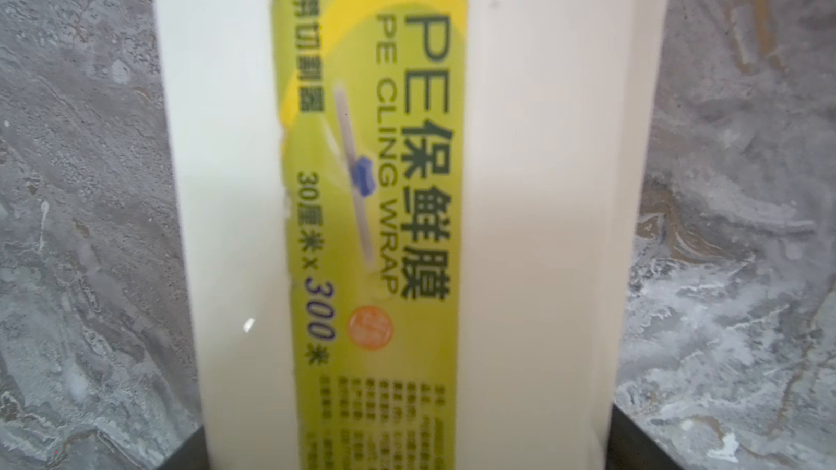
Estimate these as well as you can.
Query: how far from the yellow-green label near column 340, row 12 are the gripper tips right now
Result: My estimate: 90 mm.
